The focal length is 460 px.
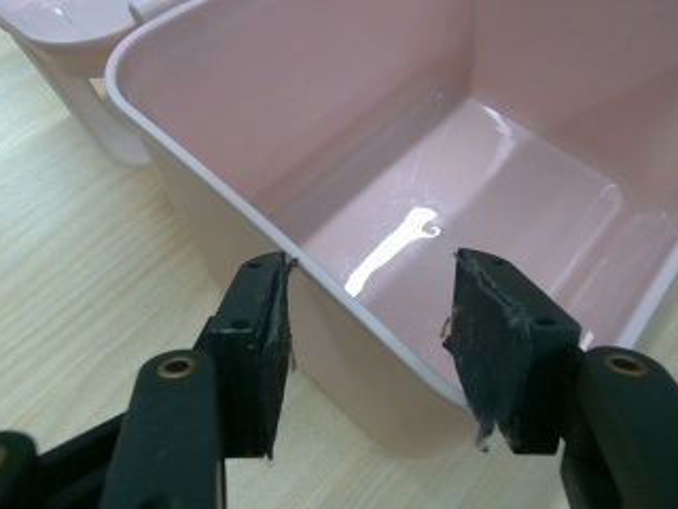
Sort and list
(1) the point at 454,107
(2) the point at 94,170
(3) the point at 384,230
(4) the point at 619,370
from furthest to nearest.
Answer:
(1) the point at 454,107
(2) the point at 94,170
(3) the point at 384,230
(4) the point at 619,370

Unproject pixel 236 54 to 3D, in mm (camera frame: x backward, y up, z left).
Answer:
(-172, 75, 39)

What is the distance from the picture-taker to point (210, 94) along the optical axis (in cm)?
17.3

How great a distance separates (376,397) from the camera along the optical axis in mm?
132

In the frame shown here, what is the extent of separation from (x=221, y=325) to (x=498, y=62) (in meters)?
0.261

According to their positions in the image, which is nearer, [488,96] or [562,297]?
[562,297]

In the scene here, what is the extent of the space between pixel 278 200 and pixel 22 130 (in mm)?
181

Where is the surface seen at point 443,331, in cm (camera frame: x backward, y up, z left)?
(-21.4, -3.6, -4.9)

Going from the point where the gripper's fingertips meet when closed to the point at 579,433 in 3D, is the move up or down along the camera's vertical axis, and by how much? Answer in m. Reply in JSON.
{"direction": "down", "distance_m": 0.020}

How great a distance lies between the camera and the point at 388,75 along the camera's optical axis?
260mm

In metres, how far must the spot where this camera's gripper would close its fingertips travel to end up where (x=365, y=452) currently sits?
0.118

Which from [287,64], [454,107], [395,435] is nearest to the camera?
[395,435]

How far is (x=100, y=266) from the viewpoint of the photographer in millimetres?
241

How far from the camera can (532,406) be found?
72 mm

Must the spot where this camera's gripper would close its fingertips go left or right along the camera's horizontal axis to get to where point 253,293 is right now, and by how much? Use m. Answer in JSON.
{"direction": "left", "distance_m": 0.024}

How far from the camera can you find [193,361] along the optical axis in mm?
68

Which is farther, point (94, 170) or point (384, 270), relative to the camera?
point (94, 170)

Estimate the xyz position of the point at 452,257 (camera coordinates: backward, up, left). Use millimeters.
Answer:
(-240, -2, -59)

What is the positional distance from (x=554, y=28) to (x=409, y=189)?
110 mm

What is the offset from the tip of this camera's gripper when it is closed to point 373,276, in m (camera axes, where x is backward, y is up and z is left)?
(-0.121, -0.005, -0.009)

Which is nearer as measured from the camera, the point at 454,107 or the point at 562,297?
the point at 562,297

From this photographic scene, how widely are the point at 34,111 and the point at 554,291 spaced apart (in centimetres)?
33.4

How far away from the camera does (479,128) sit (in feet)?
0.936

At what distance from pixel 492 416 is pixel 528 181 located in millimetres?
215

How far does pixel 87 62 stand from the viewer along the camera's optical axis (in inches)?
6.42

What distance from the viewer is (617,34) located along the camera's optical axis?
8.60 inches

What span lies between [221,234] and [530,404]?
104mm
